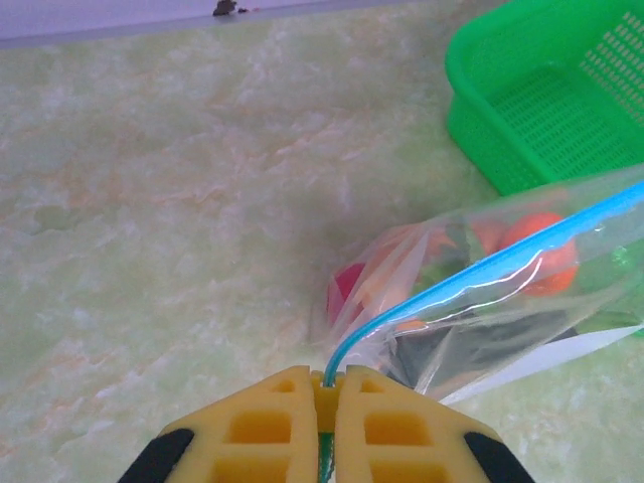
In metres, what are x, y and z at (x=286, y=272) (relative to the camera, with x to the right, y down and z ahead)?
(-0.034, 0.029, 0.375)

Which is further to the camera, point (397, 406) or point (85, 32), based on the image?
point (85, 32)

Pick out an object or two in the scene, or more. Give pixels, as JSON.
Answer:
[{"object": "clear zip-top bag", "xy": [503, 332]}]

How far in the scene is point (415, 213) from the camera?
1.345 ft

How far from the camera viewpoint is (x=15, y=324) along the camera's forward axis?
334mm

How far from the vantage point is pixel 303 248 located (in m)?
0.385

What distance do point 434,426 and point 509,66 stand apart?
0.498 m

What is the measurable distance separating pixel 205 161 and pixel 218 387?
0.724 ft

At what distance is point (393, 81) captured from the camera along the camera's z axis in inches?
18.41

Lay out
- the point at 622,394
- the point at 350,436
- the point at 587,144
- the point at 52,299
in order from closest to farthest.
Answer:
1. the point at 350,436
2. the point at 52,299
3. the point at 622,394
4. the point at 587,144

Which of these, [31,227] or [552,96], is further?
[552,96]

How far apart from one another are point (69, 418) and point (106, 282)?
113mm

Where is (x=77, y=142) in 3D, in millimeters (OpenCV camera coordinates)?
(-248, -100, 398)

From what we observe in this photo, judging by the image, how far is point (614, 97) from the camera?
0.467m

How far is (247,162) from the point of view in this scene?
1.346 ft

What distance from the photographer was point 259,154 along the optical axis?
1.362ft

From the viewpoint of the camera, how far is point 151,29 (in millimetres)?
468

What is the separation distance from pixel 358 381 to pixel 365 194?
34.0cm
